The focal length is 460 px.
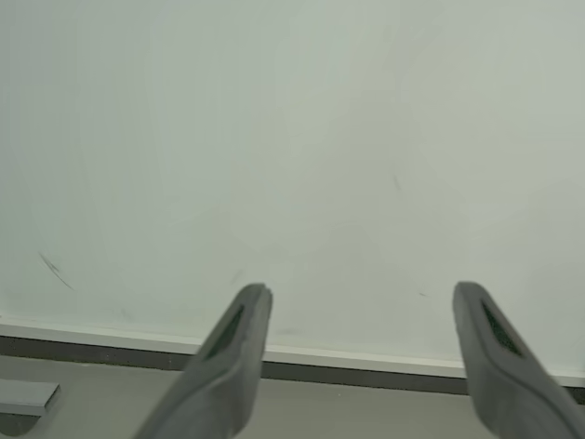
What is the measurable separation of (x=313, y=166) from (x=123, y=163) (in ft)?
0.82

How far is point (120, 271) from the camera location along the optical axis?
0.70 m

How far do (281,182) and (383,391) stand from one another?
406mm

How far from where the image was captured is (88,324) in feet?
2.46

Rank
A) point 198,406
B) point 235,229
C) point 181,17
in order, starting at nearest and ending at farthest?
point 198,406 → point 181,17 → point 235,229

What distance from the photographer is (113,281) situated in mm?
713

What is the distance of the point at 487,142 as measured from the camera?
0.57 m

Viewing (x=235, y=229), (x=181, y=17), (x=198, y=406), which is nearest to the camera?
(x=198, y=406)

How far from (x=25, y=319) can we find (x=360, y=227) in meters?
0.55

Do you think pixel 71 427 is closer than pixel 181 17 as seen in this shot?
No

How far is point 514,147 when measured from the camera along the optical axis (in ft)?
1.87

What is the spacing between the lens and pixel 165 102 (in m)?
0.59

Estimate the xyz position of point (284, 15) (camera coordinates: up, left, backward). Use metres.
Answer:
(0.230, 0.007, -0.539)

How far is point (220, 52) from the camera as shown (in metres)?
0.56

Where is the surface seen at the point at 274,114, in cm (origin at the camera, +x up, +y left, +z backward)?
(12.9, 2.0, -58.6)

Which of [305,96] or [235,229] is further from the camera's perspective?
[235,229]

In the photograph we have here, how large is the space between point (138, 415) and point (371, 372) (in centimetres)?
37.1

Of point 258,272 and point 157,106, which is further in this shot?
point 258,272

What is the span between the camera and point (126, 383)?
74.4cm

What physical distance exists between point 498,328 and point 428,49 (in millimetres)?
517

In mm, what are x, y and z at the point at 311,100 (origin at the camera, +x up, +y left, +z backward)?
(145, -25, -574)

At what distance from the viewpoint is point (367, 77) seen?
0.56 meters

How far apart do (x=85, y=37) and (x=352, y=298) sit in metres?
0.48
